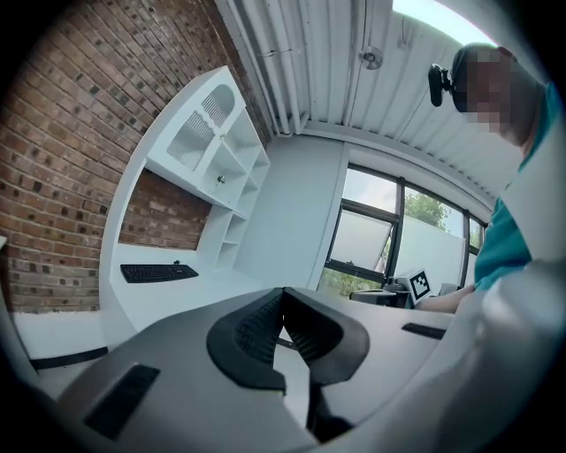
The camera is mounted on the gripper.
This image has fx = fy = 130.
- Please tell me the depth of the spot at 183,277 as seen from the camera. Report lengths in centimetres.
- Roughly 64.3 cm.
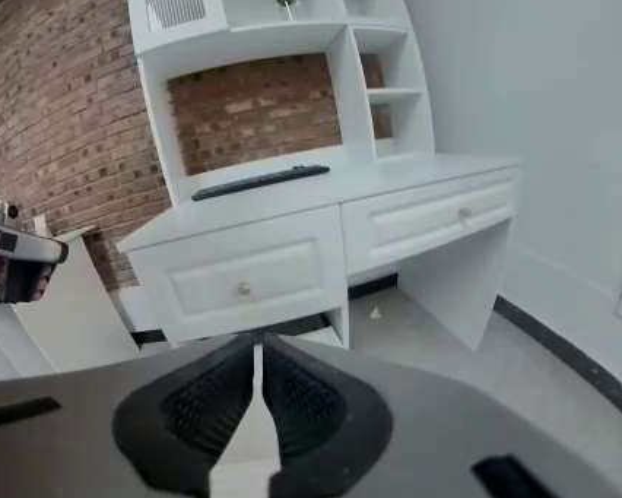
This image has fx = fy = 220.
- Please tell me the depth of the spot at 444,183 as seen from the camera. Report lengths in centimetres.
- Roughly 45.1 cm.
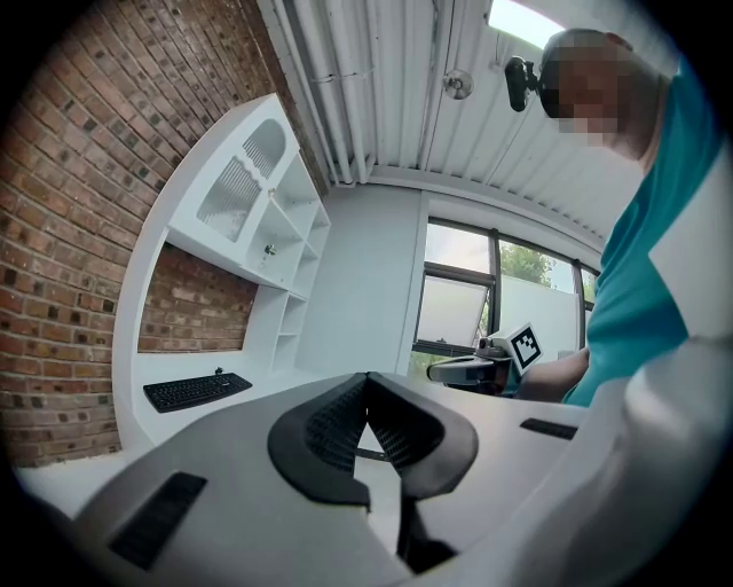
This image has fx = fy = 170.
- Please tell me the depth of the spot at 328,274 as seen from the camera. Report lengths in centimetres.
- Roughly 158.9 cm.
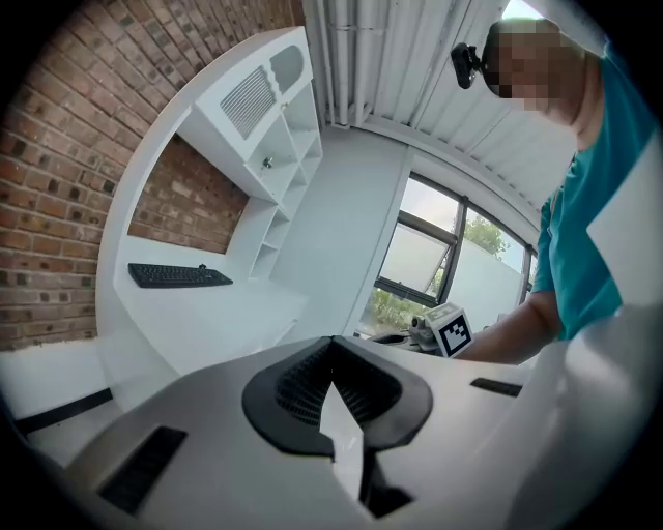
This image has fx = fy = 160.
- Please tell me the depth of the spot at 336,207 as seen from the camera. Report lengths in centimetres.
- Roughly 150.7 cm.
